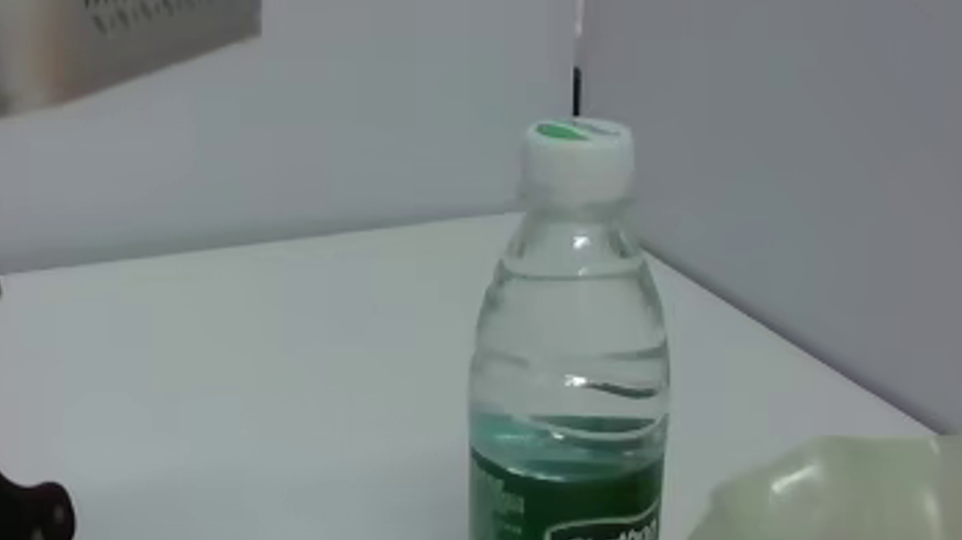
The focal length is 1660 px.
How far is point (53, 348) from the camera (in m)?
0.78
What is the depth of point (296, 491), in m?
0.65
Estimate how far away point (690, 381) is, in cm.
74.8
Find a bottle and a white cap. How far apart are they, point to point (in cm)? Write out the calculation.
Bottle: at (571, 334), depth: about 47.2 cm
White cap: at (577, 161), depth: about 45.5 cm
Offset across the image: about 4.7 cm
Depth offset = 47.2 - 45.5 = 1.7 cm
Total distance = sqrt(offset across the image^2 + depth offset^2) = sqrt(4.7^2 + 1.7^2) = 5.0 cm
